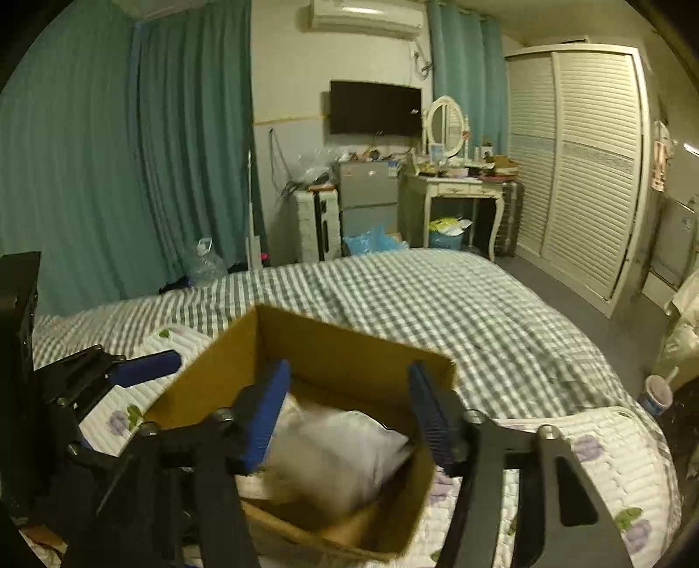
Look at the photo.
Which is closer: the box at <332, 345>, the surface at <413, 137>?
box at <332, 345>
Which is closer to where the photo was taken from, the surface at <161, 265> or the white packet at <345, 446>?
white packet at <345, 446>
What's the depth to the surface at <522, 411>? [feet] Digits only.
0.9
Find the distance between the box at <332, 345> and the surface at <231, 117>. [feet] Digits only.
6.6
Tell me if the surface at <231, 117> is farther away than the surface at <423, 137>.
no
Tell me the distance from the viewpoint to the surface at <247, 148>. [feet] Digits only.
5.5
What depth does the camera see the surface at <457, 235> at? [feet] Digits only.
6.2
